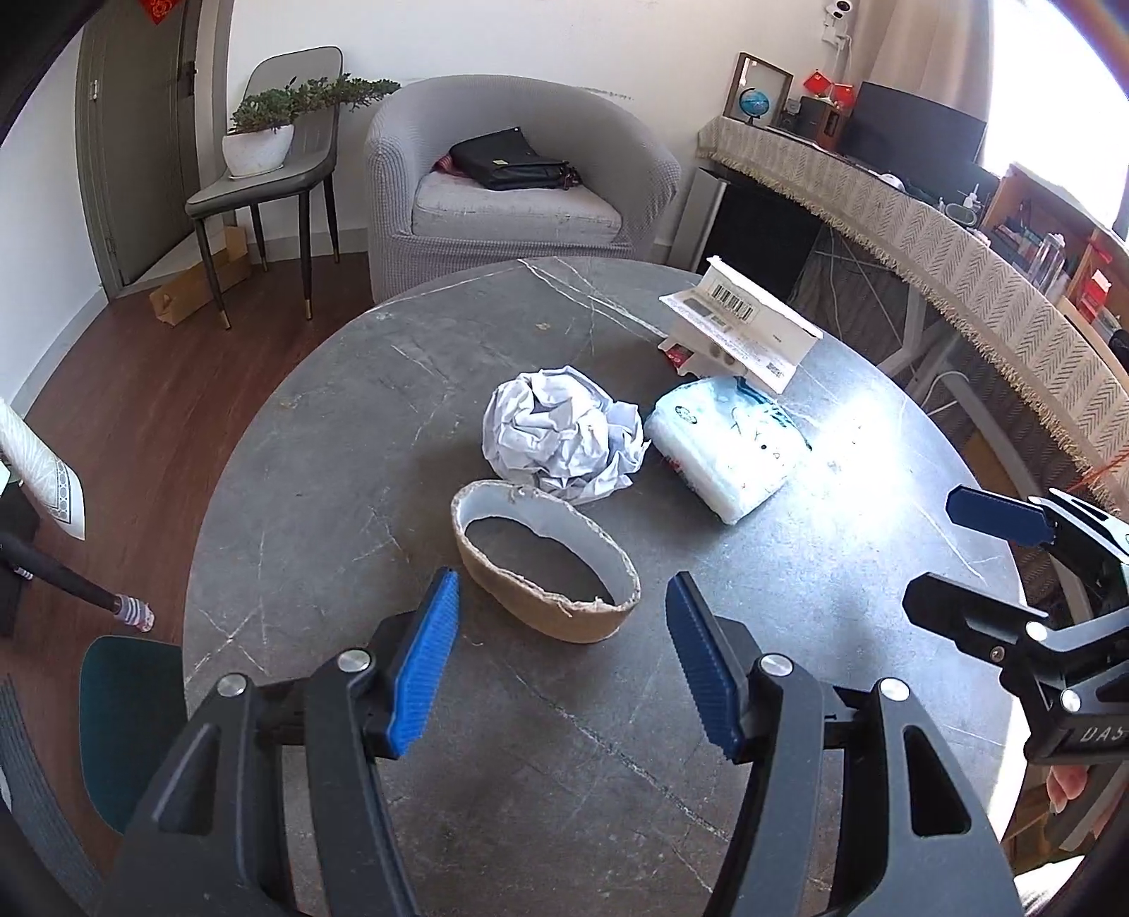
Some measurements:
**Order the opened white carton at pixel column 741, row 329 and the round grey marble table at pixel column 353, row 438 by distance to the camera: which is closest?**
The round grey marble table

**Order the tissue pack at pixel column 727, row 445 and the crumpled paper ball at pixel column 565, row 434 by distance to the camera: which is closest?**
The crumpled paper ball

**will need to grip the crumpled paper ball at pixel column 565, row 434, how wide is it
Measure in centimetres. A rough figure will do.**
6 cm

